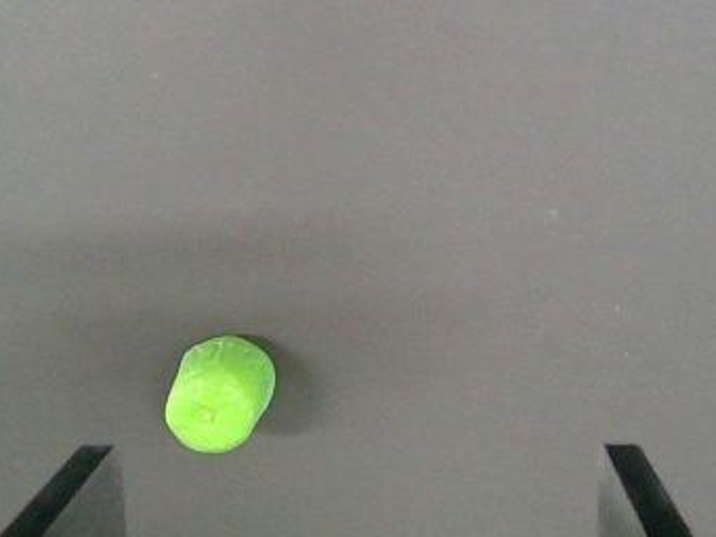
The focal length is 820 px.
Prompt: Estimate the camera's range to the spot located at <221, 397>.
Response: 56.4 centimetres

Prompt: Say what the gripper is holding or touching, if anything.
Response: Nothing, it's empty.

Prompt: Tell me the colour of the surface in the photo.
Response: The surface is grey.

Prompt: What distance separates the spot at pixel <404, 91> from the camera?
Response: 54.8 centimetres

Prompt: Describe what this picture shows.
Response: A small, rounded, bright green object sits on a plain grey surface, with the dark tips of a gripper at the bottom corners.

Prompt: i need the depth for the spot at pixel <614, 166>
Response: 55.4 centimetres

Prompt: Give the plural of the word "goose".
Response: The plural of "goose" is "geese".

